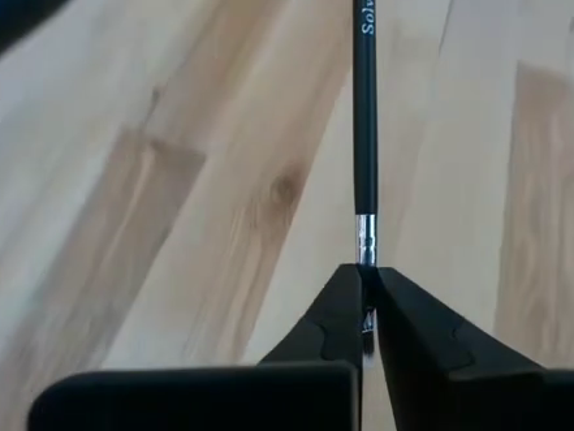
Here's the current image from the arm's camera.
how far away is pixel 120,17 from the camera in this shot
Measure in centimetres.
22.4 cm.
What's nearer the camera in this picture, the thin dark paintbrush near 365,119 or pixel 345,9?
The thin dark paintbrush near 365,119.
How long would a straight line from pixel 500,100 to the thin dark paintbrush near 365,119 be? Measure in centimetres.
14.2 cm.
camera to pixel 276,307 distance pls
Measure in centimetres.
15.7 cm.
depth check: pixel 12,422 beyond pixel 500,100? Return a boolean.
False
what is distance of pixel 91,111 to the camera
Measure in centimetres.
19.6 cm.
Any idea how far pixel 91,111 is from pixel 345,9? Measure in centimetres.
14.3 cm.
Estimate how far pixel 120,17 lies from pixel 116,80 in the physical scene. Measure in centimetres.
4.3 cm.
